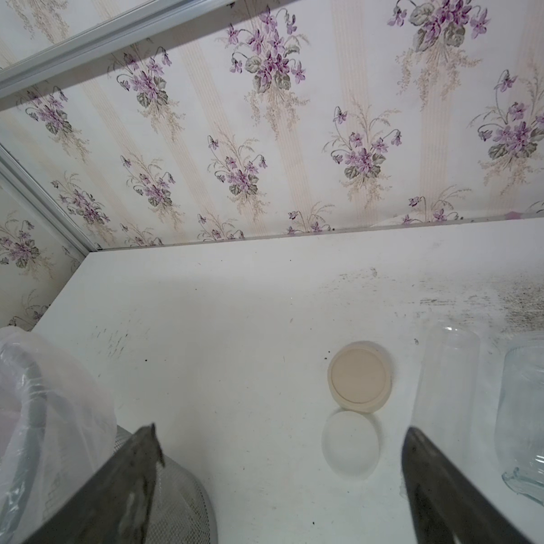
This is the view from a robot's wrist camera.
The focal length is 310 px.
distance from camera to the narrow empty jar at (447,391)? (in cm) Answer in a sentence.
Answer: Relative to the camera, the narrow empty jar at (447,391) sits at a depth of 36.8 centimeters.
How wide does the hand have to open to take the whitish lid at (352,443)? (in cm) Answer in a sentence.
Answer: Side to side, the width of the whitish lid at (352,443) is about 6.8 centimeters.
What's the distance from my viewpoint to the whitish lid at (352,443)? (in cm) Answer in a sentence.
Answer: Looking through the camera, the whitish lid at (352,443) is about 36.3 centimeters away.
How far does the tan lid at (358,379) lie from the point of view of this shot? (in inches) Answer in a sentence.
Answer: The range from the camera to the tan lid at (358,379) is 15.7 inches.
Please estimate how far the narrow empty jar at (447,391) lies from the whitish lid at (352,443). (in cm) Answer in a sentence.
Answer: The vector from the narrow empty jar at (447,391) to the whitish lid at (352,443) has a length of 12.9 centimeters.
